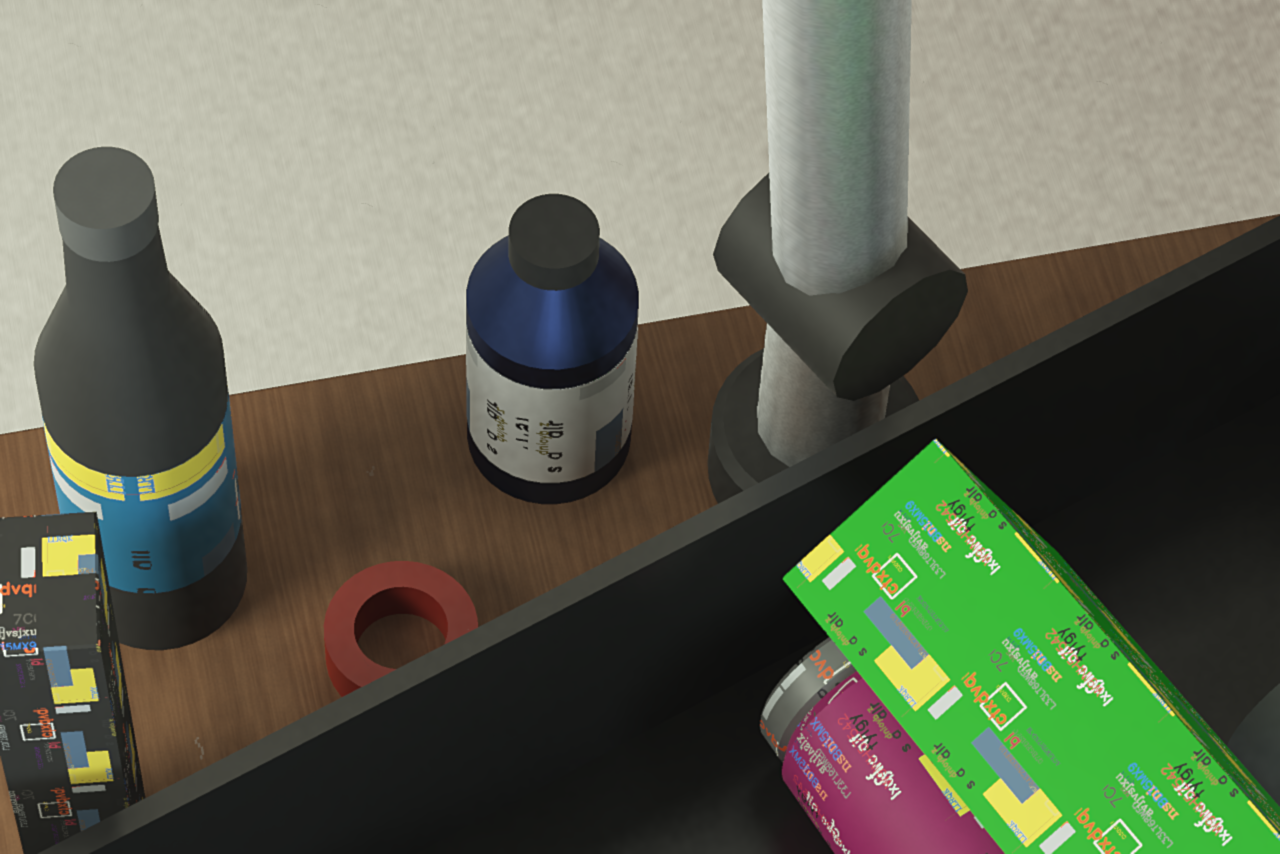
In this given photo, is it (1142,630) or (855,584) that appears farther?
(1142,630)

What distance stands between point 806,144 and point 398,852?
0.935ft

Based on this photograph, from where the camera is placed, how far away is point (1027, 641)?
3.613ft

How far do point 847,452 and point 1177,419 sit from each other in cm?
17.3

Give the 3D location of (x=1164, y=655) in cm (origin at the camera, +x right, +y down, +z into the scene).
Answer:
(18.1, 7.9, 132.4)

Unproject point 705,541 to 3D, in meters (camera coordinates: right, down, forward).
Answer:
(0.021, 0.036, 1.211)

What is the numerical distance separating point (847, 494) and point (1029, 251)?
3.644 ft

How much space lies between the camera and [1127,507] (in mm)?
1355

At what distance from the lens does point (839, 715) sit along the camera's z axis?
1231 millimetres

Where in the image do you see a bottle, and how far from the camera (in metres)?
(551, 355), 1.275 metres

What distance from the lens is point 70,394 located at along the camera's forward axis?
3.916 feet

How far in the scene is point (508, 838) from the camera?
50.35 inches

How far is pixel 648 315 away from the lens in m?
2.299

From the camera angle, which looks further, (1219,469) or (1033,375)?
(1219,469)

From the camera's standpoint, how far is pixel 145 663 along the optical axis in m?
1.313

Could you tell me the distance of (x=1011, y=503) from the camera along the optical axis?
132.4 centimetres

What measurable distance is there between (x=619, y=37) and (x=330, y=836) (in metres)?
1.243

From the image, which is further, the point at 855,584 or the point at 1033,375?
the point at 1033,375
